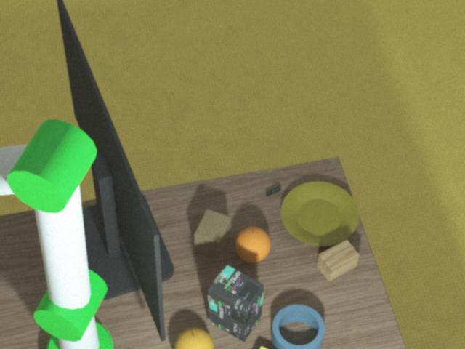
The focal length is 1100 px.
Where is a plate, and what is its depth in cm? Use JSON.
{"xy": [320, 214], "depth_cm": 228.6}
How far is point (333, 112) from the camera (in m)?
3.377
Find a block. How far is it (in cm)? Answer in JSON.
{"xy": [338, 260], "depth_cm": 216.7}
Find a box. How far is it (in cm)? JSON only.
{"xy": [235, 302], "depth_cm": 202.0}
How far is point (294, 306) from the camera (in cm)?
210.5
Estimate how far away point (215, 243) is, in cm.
218.3
